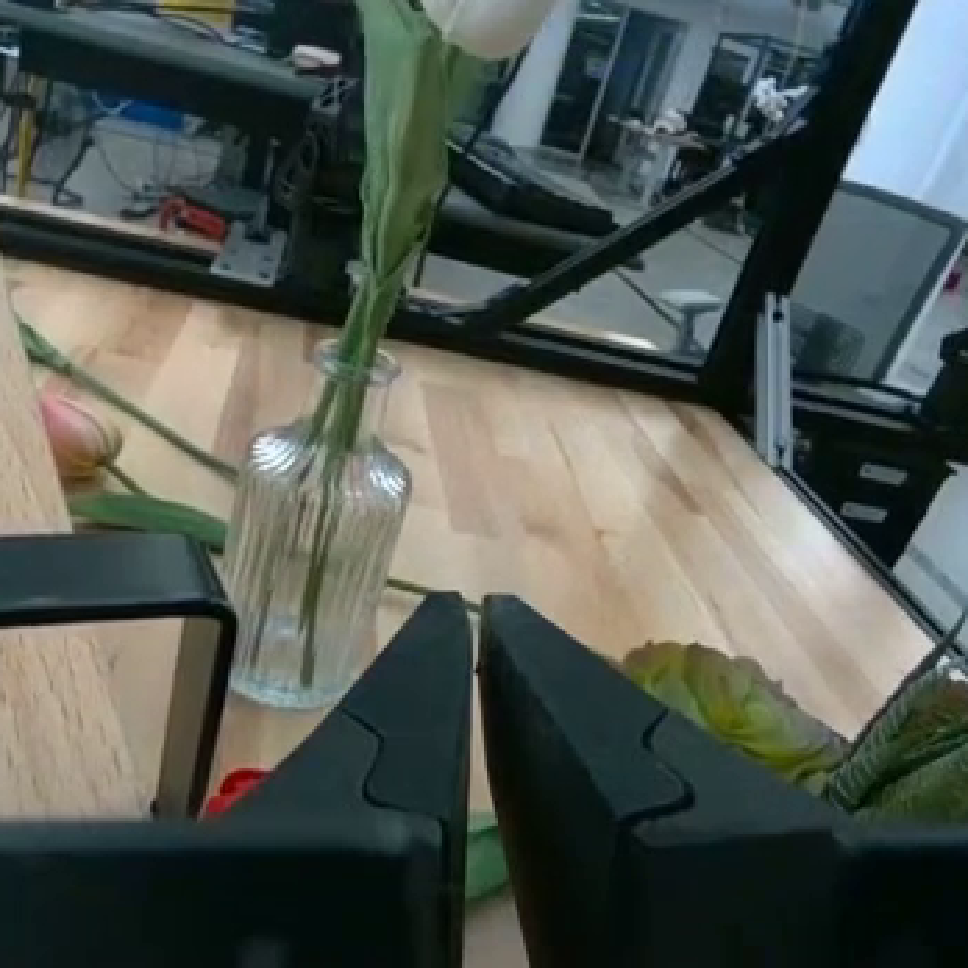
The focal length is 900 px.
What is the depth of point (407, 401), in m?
0.659
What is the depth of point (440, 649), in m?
0.088
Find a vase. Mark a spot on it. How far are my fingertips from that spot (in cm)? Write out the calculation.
Where the fingertips would meet: at (478, 633), depth ≈ 11.0 cm
Vase: at (321, 479), depth ≈ 31.2 cm
Ahead = object depth - fingertip depth = 31.2 - 11.0 = 20.2 cm
Right of the fingertips ≈ -3.5 cm
Down from the fingertips ≈ -1.8 cm
Straight-line distance = √(ahead² + right² + down²) = √(20.2² + (-3.5)² + (-1.8)²) = 20.6 cm
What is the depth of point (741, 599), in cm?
52.6
